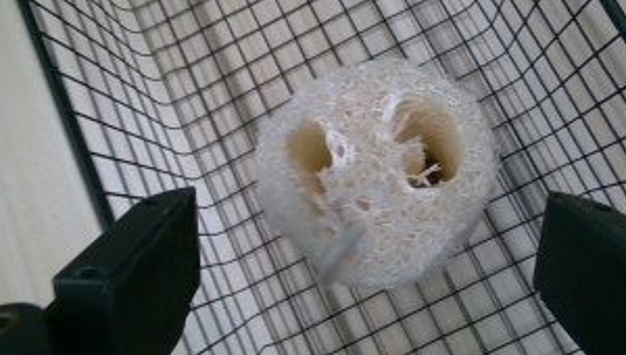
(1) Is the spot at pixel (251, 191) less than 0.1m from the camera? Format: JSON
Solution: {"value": false}
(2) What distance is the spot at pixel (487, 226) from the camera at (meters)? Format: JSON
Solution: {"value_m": 0.184}
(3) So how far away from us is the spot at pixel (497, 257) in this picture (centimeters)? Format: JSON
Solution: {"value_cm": 18.2}
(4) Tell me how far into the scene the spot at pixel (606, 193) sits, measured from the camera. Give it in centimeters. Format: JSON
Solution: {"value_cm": 17.6}
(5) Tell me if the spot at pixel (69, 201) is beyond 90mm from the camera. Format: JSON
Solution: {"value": true}
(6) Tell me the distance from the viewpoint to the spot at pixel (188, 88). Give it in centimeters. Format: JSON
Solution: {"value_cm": 21.3}
